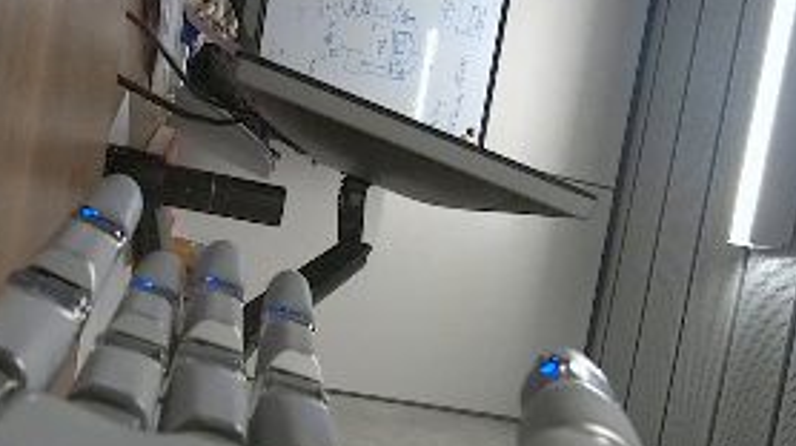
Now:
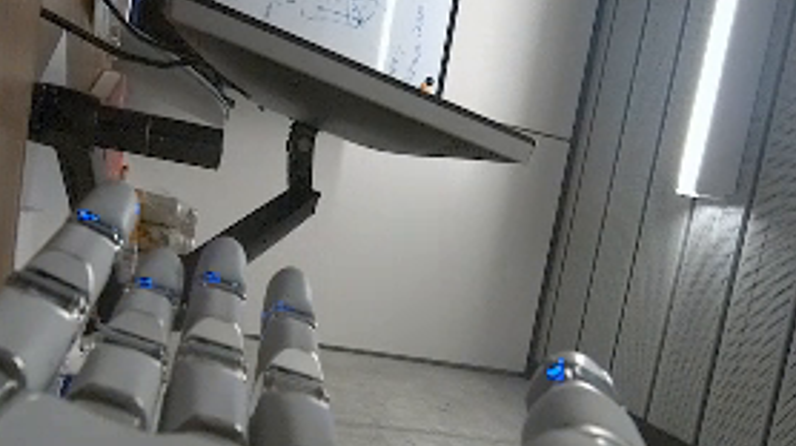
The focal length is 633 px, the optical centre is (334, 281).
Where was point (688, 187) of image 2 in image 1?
[741, 238]
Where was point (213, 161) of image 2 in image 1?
[274, 218]
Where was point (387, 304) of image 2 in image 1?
[428, 353]
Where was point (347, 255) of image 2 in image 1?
[395, 309]
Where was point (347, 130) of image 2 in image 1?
[397, 182]
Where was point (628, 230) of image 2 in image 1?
[677, 282]
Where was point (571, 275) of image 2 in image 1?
[618, 326]
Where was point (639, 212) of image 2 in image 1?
[689, 265]
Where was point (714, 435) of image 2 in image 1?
out of view
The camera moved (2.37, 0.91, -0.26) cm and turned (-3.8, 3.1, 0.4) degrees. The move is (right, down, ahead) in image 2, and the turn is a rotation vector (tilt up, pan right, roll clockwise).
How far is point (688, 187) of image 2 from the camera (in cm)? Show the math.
Match in image 1: (741, 238)
Lens distortion: small
Without the rotation = (741, 238) rotated by (3.8, -3.1, -0.4) degrees = (696, 195)
Disparity in x = 696 - 688 = 8 px, too small to triangulate
Depth ≈ 175.6 cm
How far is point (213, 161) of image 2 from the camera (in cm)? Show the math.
Match in image 1: (274, 218)
Lens distortion: small, but non-square pixels can throw off triangulation
Depth ≈ 56.9 cm
